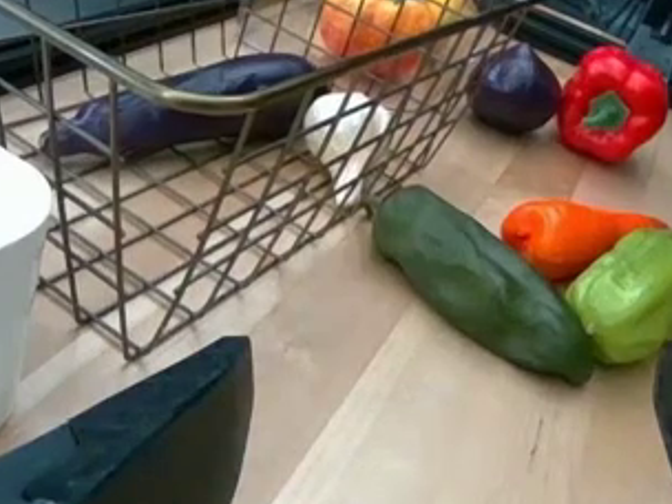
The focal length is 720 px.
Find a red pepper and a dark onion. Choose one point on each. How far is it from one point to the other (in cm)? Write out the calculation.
Red pepper: pixel (617, 100), depth ≈ 50.3 cm
Dark onion: pixel (516, 89), depth ≈ 49.8 cm
Difference in the image plane ≈ 7.3 cm
Depth difference = 50.3 − 49.8 = 0.5 cm
Distance = √(difference in the image plane² + depth difference²) = √(7.3² + 0.5²) = 7.3 cm
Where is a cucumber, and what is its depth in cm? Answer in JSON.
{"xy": [485, 281], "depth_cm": 32.7}
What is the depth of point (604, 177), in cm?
51.4
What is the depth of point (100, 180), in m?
0.339
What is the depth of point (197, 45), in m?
0.483
